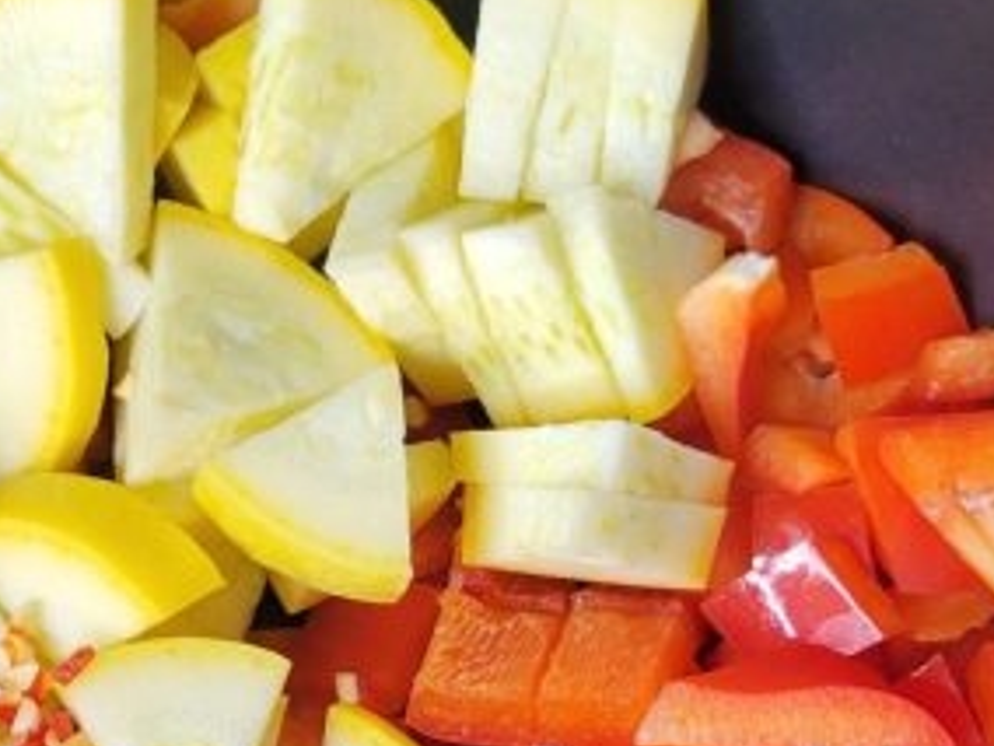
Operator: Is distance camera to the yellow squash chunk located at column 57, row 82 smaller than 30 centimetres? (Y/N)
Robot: N
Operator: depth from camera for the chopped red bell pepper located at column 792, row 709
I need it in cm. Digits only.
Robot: 43.7
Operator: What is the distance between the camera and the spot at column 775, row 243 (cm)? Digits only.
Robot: 46.0
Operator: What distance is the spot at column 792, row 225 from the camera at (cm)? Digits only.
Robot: 46.1
